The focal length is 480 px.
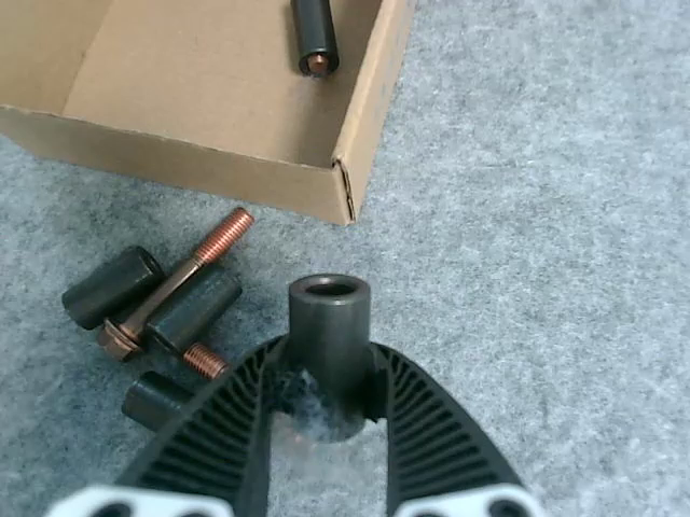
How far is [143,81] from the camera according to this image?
0.735 ft

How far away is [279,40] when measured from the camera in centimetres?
22.7

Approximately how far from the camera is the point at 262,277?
19.7 centimetres

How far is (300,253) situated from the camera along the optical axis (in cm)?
19.9

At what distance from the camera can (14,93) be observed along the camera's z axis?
19.5cm

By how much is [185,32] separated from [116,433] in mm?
179

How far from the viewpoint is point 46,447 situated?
18.2 centimetres

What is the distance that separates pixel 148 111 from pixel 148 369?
0.375 feet

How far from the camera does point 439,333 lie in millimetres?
187

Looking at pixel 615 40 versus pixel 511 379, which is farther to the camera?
pixel 615 40

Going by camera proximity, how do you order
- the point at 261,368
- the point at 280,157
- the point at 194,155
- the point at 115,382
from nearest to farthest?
the point at 261,368
the point at 194,155
the point at 115,382
the point at 280,157

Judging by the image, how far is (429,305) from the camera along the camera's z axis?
0.623ft

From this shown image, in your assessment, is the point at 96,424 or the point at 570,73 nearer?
the point at 96,424

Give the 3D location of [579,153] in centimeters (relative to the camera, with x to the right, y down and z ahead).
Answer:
(9.3, -4.4, 20.5)

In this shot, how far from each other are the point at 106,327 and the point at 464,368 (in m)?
0.13

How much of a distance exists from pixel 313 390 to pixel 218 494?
36 millimetres

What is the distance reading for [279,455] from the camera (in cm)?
17.8

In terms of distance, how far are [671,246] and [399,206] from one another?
10.8cm

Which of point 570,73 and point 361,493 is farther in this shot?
point 570,73

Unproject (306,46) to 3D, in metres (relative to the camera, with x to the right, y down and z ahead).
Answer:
(-0.021, -0.090, 0.207)

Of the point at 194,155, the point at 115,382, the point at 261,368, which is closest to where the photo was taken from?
the point at 261,368

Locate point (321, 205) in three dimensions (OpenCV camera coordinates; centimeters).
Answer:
(-1.3, -2.0, 18.4)

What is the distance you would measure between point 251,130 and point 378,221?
0.07 metres
